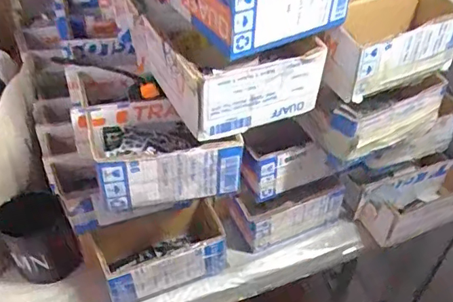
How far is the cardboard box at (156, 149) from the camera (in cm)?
54.3
